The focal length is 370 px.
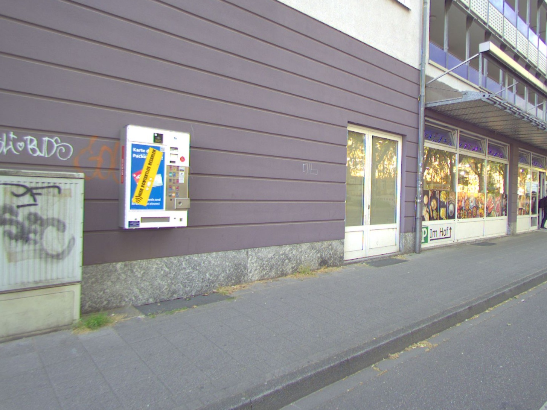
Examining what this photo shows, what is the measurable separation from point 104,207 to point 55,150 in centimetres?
69

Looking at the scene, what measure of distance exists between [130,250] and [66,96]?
1616 mm

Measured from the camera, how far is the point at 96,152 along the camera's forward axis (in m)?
3.96

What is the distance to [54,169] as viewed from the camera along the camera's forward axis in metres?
3.76

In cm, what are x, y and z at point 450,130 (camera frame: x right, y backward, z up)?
(477, -965, 193)

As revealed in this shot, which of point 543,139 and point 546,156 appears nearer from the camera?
point 543,139

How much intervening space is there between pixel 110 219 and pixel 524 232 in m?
13.6

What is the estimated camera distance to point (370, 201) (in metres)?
7.10

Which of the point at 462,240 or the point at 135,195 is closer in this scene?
the point at 135,195

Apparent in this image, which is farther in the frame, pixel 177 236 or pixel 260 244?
pixel 260 244

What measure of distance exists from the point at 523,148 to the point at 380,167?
364 inches

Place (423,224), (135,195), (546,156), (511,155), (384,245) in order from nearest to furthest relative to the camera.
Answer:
(135,195), (384,245), (423,224), (511,155), (546,156)

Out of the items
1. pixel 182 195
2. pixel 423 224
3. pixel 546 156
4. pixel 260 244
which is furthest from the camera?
pixel 546 156

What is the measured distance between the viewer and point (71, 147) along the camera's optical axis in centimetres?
382

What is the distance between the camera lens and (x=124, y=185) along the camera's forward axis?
402cm

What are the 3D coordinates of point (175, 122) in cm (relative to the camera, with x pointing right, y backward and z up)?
(-114, -448, 94)

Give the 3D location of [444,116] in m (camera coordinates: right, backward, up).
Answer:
(4.11, -8.63, 2.04)

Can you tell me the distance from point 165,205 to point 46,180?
112 cm

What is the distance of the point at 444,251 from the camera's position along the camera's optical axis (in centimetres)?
813

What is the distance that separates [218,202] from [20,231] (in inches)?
82.9

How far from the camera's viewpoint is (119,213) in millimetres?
4116

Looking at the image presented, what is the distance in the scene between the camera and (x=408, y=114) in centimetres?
761

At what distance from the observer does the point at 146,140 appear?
402cm
